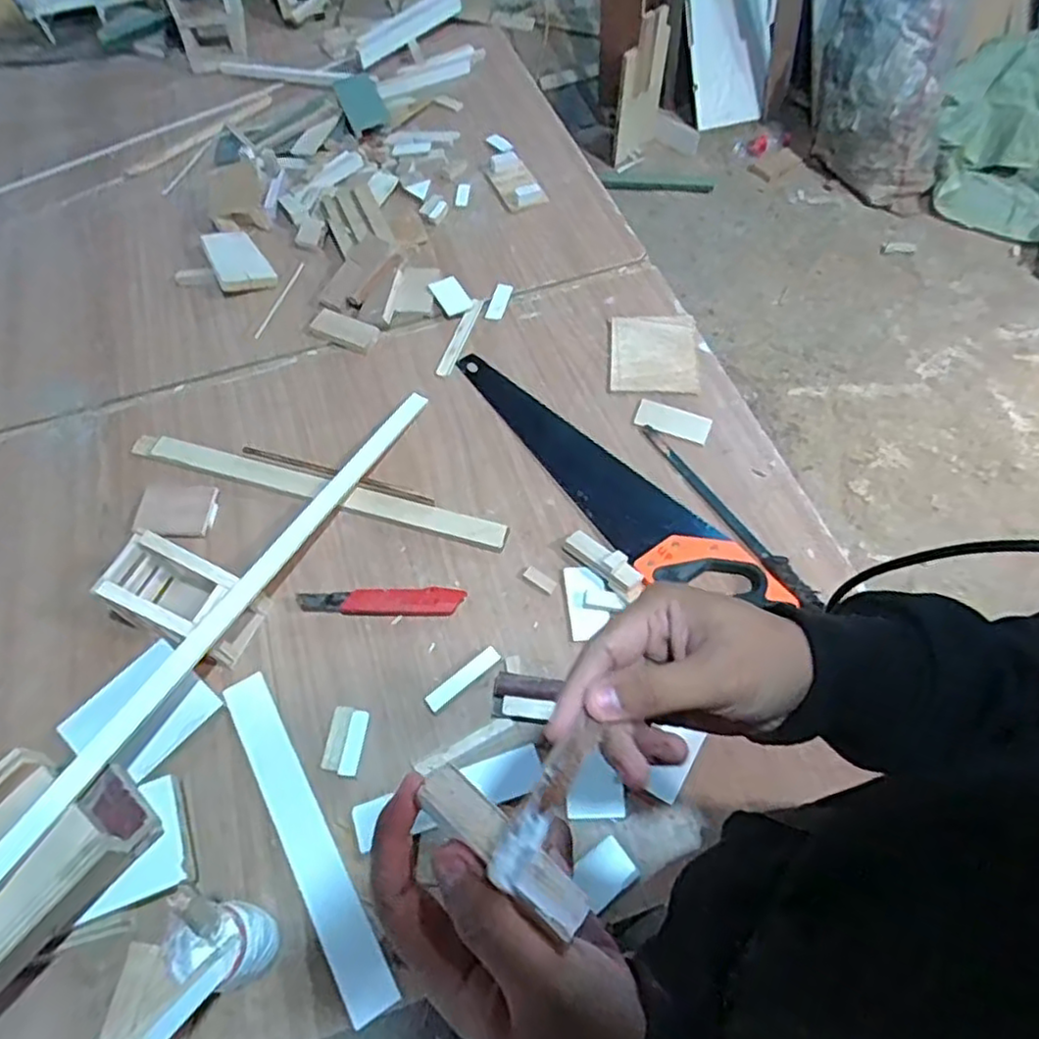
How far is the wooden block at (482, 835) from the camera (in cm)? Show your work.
Opposite edges: (428, 774), (581, 927)
Actual size ≈ 8.2 cm
Size in pixels = √((581 − 428)² + (927 − 774)²) = 216 px
Focal length ≈ 690 px
Distance = focal length × actual size / size in pixels = 690 × 8.2 / 216 = 26.2 cm
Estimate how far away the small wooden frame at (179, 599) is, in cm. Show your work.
Opposite edges: (113, 560), (253, 636)
Actual size ≈ 17.0 cm
Size in pixels = √((253 − 113)² + (636 − 560)²) = 159 px
Distance = focal length × actual size / size in pixels = 690 × 17.0 / 159 = 73.8 cm
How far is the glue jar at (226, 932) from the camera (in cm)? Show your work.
Opposite edges: (164, 946), (279, 946)
Actual size ≈ 9.7 cm
Size in pixels = 279 − 164 = 115 px
Distance = focal length × actual size / size in pixels = 690 × 9.7 / 115 = 58.2 cm
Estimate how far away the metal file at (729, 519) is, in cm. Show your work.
Opposite edges: (641, 428), (819, 607)
Actual size ≈ 30.0 cm
Size in pixels = √((819 − 641)² + (607 − 428)²) = 252 px
Distance = focal length × actual size / size in pixels = 690 × 30.0 / 252 = 82.1 cm
